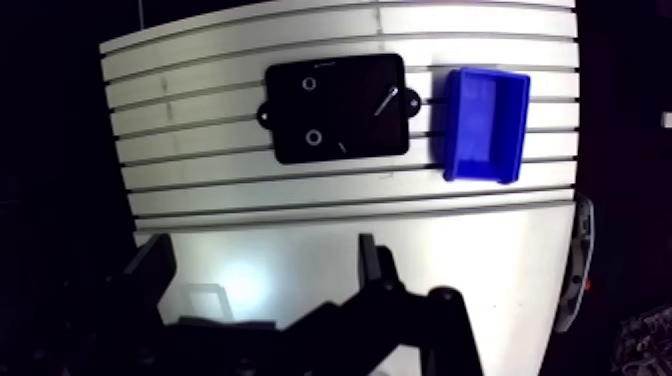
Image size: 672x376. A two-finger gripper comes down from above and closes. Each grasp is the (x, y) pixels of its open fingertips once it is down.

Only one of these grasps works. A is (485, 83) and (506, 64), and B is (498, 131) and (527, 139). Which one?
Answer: B

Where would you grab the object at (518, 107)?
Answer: [[499, 120], [530, 126]]

